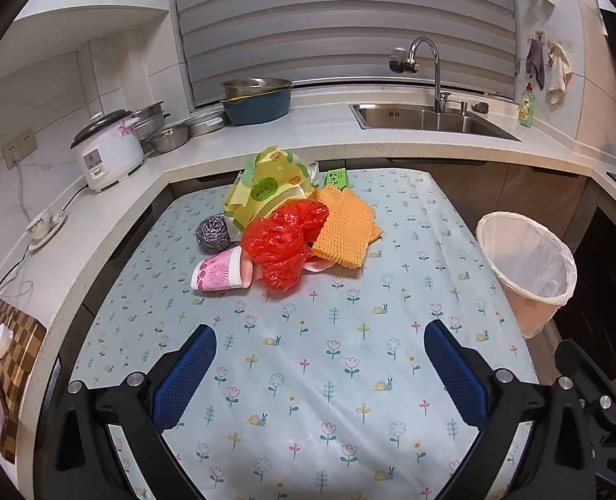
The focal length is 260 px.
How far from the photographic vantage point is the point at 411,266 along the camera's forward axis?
0.344 m

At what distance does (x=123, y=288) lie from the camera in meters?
0.395

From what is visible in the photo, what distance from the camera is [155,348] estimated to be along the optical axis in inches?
11.55

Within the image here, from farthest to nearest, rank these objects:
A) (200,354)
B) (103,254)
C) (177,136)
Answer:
(177,136), (103,254), (200,354)

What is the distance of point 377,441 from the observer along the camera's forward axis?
18.5cm

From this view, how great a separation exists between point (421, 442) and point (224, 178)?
26.85 inches

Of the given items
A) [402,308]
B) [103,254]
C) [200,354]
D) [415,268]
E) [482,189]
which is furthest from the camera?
[482,189]

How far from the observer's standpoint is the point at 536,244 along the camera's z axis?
1.337 ft

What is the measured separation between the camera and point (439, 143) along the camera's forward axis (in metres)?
0.537

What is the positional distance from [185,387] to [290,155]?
0.344 meters

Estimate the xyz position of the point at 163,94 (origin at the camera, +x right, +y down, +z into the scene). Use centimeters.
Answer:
(-71.8, -75.7, 93.3)

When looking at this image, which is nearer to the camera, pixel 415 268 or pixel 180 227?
pixel 415 268

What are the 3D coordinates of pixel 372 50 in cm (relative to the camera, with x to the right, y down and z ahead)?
(27.3, -87.1, 83.7)

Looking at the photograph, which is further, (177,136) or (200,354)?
(177,136)

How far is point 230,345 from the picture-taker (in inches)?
11.40

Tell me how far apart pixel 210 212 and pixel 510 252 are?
2.352ft

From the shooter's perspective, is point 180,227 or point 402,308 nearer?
point 402,308

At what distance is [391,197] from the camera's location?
1.586 ft

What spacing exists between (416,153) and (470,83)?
0.841 m

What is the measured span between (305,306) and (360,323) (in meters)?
0.074

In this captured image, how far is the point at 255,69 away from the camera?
0.924 meters

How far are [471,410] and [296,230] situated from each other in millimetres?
292

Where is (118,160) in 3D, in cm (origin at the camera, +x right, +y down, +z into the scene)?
(-60.9, -28.1, 61.3)
